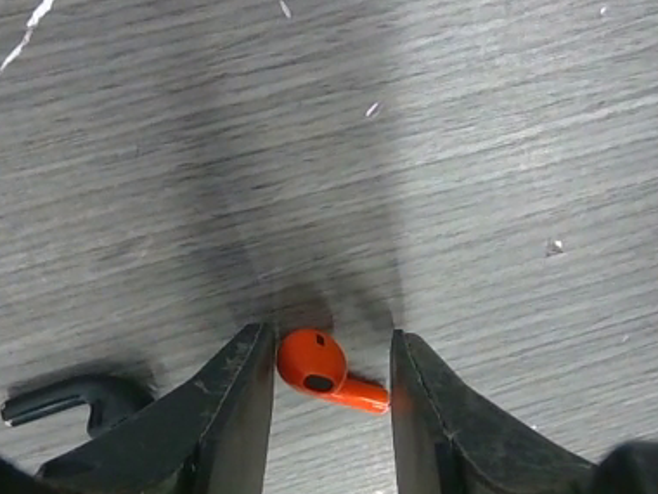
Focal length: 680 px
What distance separates the black earbud near 61,404 from the camera? A rough figure will do.
=> About 14 cm
What distance separates the red earbud near 329,370 from the camera? A rough figure will do.
=> About 14 cm
What distance separates point 589,247 from the camera? A rough figure will do.
=> About 15 cm
What distance separates point 347,219 from the camera? A rough figure will do.
=> About 14 cm
What distance separates point 511,13 from the camera? A rough figure will do.
=> About 13 cm
